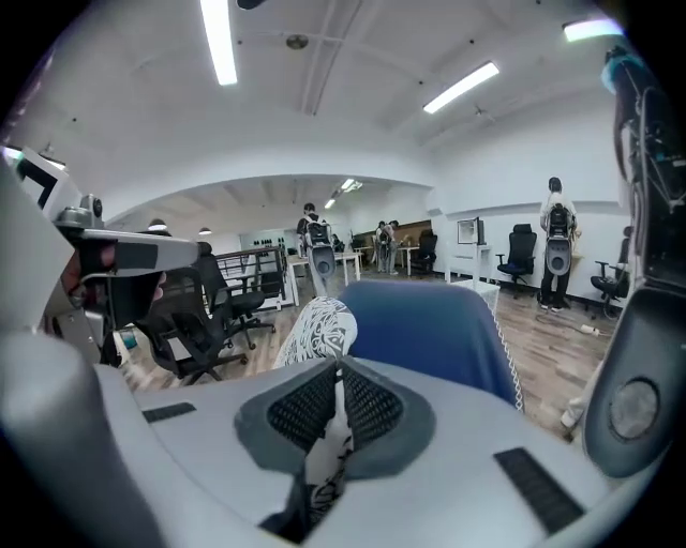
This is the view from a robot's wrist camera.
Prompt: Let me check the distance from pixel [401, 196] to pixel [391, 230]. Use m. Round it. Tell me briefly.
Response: It comes to 1.3 m.

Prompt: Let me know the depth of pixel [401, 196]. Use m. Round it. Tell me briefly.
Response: The camera is 4.2 m from pixel [401, 196].

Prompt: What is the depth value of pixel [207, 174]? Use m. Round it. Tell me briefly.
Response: It's 1.7 m away.

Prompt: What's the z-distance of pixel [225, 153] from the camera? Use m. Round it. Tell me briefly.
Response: Around 1.7 m.

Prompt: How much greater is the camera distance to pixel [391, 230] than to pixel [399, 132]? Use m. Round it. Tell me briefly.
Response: Pixel [391, 230] is farther by 1.4 m.

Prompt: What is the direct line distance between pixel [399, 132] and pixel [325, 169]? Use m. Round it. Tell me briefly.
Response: approx 1.9 m

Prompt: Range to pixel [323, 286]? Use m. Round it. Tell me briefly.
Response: Approximately 2.1 m.

